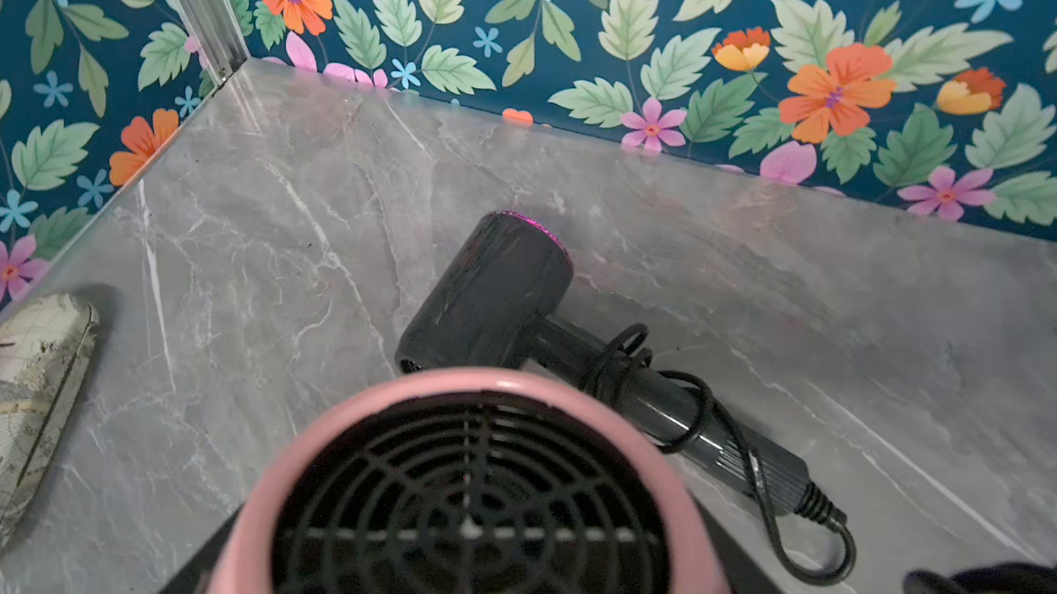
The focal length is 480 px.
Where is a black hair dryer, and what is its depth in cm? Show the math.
Pixel: (485, 319)
Opposite edges: (439, 280), (809, 475)
Span in pixels = √((809 − 439)² + (475 − 280)²) = 418 px
Actual span ≈ 23.3 cm
Depth = focal length × actual span ÷ span in pixels = 480 × 23.3 ÷ 418 = 26.8 cm
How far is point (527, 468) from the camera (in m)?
0.076
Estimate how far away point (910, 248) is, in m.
0.384
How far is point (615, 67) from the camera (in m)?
0.418
